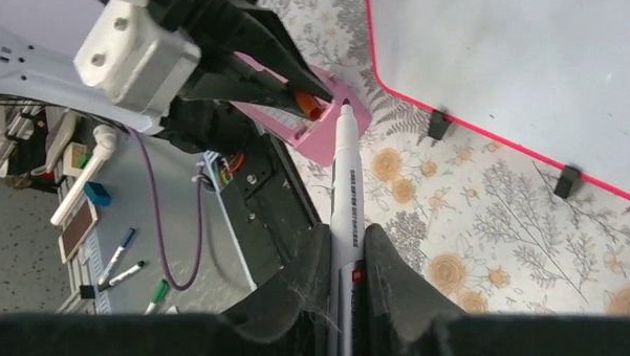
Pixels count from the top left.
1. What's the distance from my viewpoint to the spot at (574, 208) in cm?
About 39.8 cm.
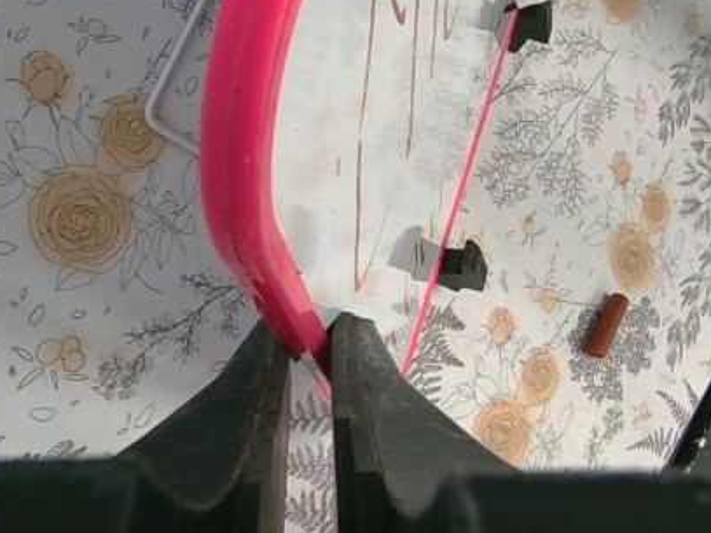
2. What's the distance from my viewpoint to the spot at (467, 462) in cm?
About 7.8 cm.
